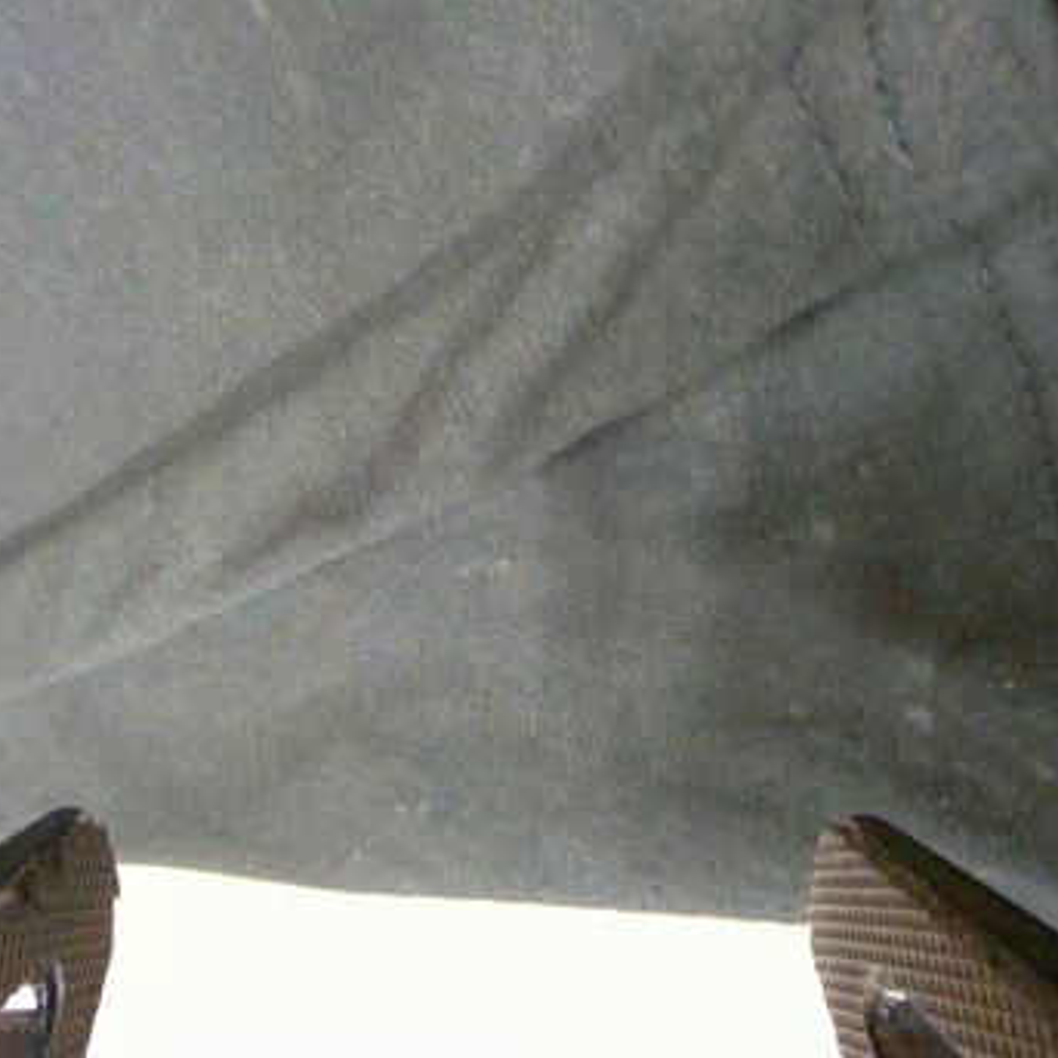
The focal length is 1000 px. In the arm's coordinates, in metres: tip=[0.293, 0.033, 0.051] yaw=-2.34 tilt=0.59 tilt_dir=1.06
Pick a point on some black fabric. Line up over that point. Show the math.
Black fabric: at (445, 411)
Spot straight below the gripper: (704, 550)
Error right in the image ≈ -0.043 m
Error up in the image ≈ 0.008 m
Image right, in the arm's axes = (cos(yaw), sin(yaw)) = (cos(-2.34), sin(-2.34)) = (-0.696, -0.718)
Image up, in the arm's axes = (-sin(yaw), cos(yaw)) = (0.718, -0.696)
Move = error right × image right + error up × image up = -0.043 × (-0.696, -0.718) + 0.008 × (0.718, -0.696) = (0.036, 0.025) m
Target = tip + move = (0.293, 0.033) + (0.036, 0.025) = (0.329, 0.058) m
Length of the move = √(0.036² + 0.025²) = 0.044 m
Lined up before moving (within 0.02 m)? 0.044 ≥ 0.02, so no
